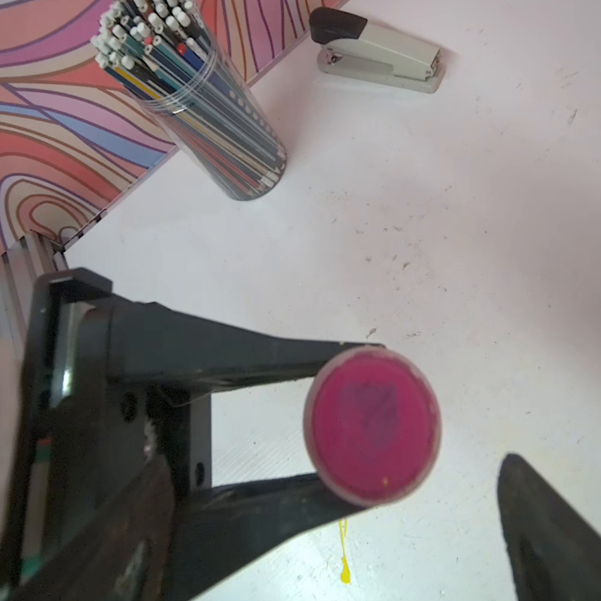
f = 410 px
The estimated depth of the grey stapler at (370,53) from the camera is 43 cm.
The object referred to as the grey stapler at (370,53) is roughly 14 cm long.
